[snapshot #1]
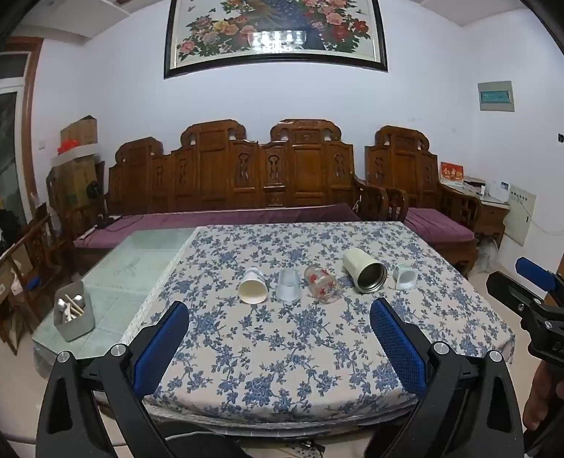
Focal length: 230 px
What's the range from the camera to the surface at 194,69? Around 1.37 meters.
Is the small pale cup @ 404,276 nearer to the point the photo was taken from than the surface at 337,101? Yes.
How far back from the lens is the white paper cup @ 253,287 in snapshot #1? Around 0.52 meters.
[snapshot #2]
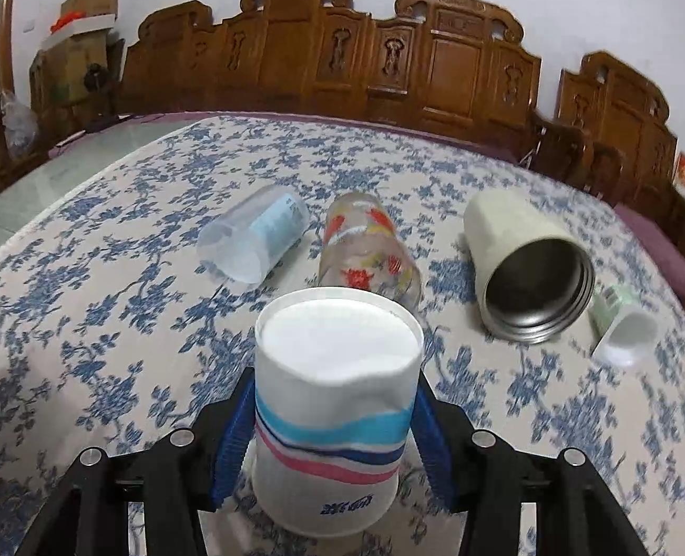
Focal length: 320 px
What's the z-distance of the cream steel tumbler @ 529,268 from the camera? Around 0.22 meters.
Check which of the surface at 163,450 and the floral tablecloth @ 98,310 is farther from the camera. The floral tablecloth @ 98,310.
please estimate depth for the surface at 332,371 Around 0.08 meters.
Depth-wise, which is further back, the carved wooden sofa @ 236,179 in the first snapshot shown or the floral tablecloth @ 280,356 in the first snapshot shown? The carved wooden sofa.
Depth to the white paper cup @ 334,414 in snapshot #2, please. Around 0.08 meters.
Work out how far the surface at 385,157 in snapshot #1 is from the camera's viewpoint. Around 1.58 meters.
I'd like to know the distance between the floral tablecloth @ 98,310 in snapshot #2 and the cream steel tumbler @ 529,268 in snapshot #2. Around 0.34 meters.
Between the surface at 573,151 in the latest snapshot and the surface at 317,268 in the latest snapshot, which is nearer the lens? The surface at 317,268 in the latest snapshot.
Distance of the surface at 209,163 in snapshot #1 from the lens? Around 1.60 meters.
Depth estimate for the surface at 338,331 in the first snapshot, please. Around 0.44 meters.
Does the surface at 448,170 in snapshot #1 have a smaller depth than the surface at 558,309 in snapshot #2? No.
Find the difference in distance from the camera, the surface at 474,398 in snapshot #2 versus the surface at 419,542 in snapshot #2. Around 0.07 meters.
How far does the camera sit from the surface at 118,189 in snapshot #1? Around 1.62 meters.
